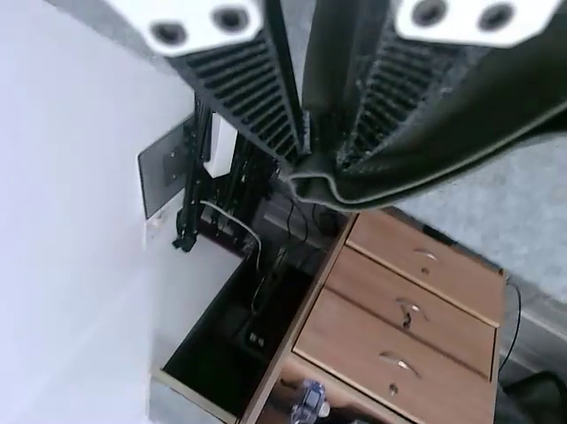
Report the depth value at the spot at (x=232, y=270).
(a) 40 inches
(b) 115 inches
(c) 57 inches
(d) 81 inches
c
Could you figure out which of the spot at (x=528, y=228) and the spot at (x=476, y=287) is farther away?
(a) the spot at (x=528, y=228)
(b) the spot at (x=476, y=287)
b
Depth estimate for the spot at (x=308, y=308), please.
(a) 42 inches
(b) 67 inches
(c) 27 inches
a
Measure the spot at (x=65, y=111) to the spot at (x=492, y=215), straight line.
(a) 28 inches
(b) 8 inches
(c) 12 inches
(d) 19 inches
a
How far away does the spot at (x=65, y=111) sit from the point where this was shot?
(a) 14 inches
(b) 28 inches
b
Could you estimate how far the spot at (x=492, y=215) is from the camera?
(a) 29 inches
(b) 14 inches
b
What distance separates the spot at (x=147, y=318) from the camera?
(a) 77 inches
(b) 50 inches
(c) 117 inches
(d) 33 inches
b
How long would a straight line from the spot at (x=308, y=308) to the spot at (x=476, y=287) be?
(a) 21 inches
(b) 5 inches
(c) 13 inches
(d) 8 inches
a
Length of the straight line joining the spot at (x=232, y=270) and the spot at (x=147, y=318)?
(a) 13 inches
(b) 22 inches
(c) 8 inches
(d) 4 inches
a
